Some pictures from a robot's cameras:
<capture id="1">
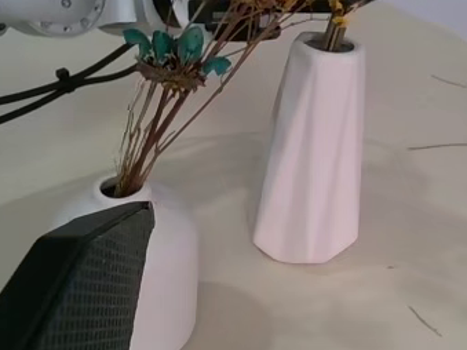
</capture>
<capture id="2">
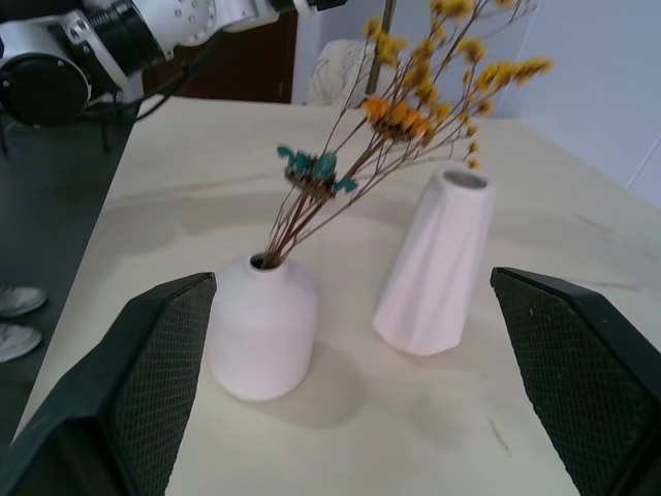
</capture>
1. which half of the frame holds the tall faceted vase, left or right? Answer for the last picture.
right
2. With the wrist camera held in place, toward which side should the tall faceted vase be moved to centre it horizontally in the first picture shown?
left
